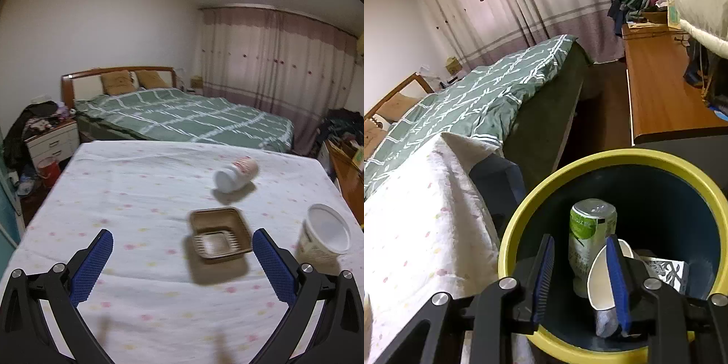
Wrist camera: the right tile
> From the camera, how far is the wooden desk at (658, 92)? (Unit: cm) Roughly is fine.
Approx. 54 centimeters
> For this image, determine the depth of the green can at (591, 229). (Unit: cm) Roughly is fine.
Approx. 25 centimeters
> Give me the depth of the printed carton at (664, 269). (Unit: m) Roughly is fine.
Approx. 0.25 meters
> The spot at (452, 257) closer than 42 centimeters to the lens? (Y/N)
Y
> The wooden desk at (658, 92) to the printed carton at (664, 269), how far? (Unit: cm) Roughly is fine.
Approx. 50 centimeters
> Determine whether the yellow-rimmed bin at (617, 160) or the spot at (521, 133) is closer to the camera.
The yellow-rimmed bin at (617, 160)
